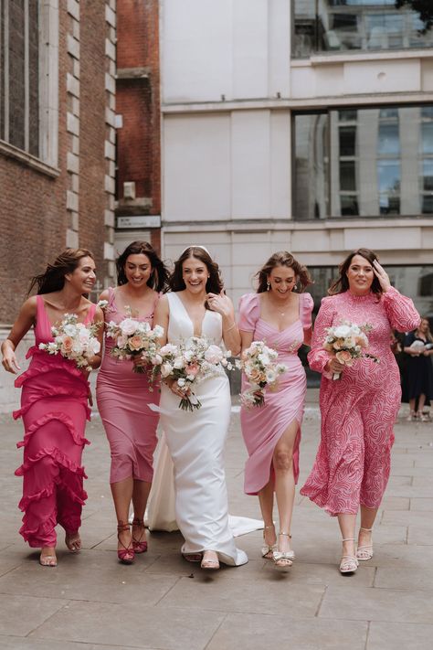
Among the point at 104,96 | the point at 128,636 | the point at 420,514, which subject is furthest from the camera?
the point at 104,96

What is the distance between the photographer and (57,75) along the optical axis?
1778 centimetres

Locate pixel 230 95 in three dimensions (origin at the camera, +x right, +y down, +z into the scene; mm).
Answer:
(351, -5684, 22766)

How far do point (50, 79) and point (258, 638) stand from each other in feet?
48.7

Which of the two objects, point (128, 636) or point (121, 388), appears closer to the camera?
point (128, 636)

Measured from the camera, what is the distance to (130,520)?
6961mm

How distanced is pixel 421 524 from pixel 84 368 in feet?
9.95

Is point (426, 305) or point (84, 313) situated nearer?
point (84, 313)

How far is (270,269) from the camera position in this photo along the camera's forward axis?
244 inches

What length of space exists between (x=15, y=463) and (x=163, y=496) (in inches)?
153

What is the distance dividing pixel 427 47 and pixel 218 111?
527 cm

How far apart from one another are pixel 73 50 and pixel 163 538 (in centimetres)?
1419

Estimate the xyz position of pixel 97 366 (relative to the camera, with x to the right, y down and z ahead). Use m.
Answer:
(-0.81, 0.28, 6.25)

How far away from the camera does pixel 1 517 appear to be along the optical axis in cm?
742

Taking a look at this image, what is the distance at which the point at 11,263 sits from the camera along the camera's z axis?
16.1 m

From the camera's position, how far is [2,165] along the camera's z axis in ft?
51.2

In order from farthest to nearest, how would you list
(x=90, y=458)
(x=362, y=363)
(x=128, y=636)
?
(x=90, y=458) → (x=362, y=363) → (x=128, y=636)

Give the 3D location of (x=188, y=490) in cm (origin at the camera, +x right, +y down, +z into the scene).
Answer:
(-18, 105, 586)

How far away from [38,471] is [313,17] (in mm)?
19266

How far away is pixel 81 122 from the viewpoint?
1942cm

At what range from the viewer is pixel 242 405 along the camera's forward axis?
614 cm

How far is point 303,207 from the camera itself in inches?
903

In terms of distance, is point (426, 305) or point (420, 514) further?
point (426, 305)
